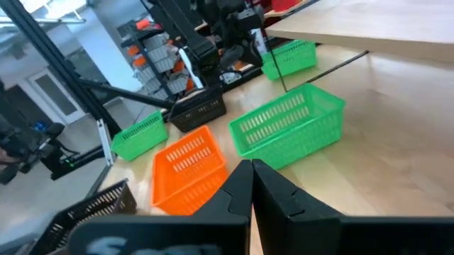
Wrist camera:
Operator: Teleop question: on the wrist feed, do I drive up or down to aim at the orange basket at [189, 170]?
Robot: down
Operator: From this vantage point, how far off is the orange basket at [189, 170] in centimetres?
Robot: 41.9 centimeters
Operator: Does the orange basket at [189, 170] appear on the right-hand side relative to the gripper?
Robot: no
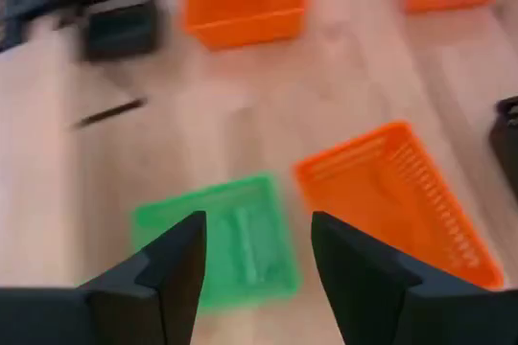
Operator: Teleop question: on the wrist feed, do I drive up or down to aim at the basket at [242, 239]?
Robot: down
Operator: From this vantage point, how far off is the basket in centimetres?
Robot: 32.7 centimeters
